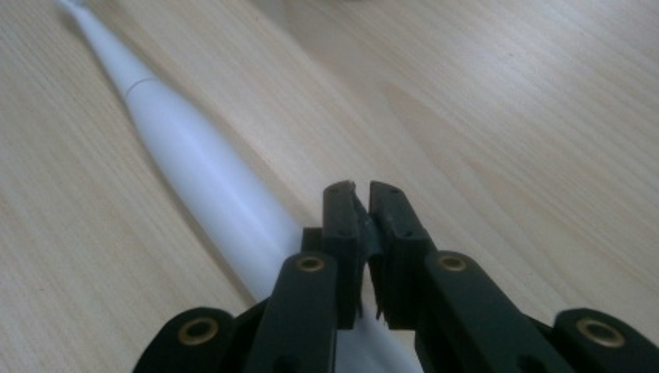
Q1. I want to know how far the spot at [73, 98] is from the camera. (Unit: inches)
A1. It's roughly 5.6 in from the lens.

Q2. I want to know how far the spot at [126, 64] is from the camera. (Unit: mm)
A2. Roughly 149 mm.

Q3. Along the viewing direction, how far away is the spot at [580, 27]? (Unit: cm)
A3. Roughly 18.6 cm from the viewpoint.

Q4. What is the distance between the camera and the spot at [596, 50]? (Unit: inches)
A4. Depth: 7.1 in.

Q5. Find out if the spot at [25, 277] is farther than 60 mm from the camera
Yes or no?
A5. yes

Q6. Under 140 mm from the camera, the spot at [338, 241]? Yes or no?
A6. yes

